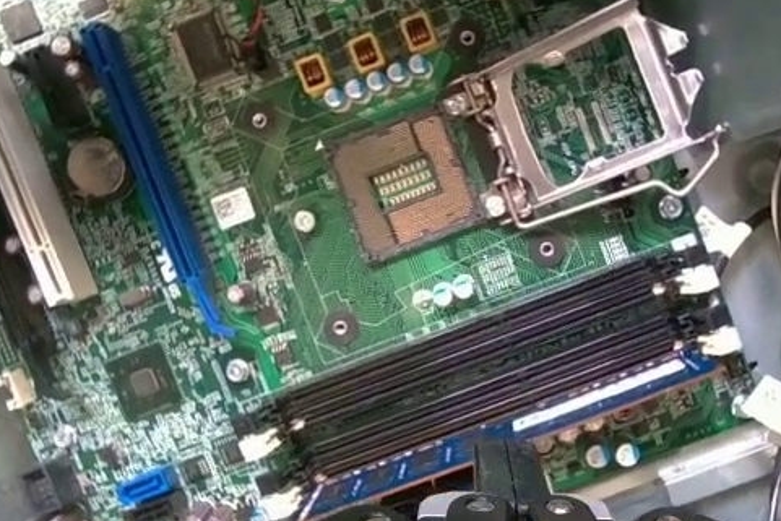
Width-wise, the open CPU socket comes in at 40 mm.
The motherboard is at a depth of 220 mm.
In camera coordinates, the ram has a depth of 185 mm.
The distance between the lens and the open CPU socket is 216 mm.
